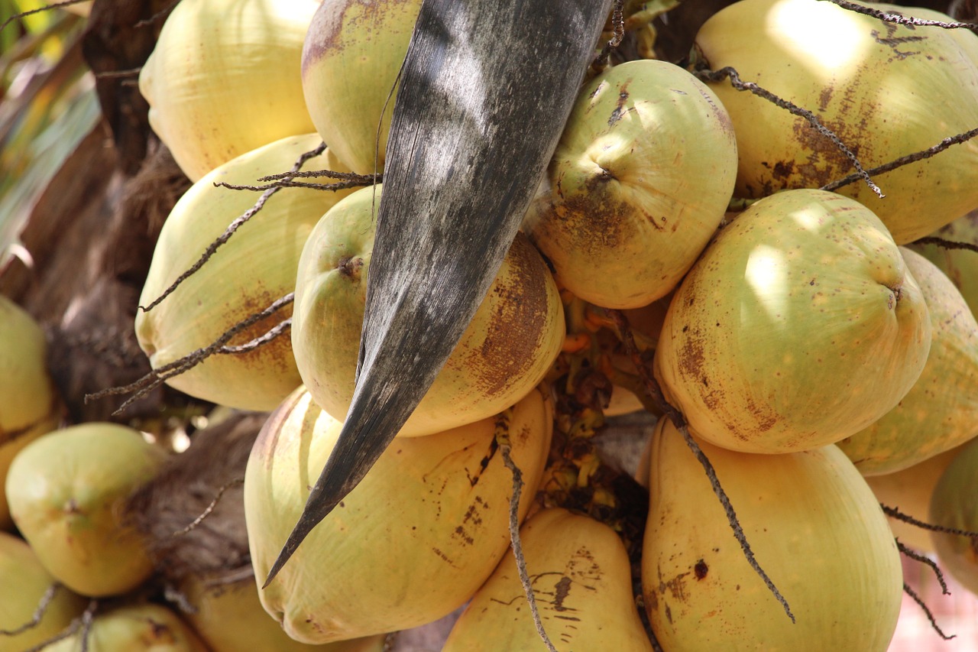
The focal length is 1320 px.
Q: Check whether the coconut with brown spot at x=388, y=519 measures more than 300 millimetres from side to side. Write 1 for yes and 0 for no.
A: 0
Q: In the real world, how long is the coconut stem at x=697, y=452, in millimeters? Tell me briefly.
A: Around 254 millimetres long.
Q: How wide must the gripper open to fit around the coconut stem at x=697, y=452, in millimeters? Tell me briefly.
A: Around 6 millimetres across.
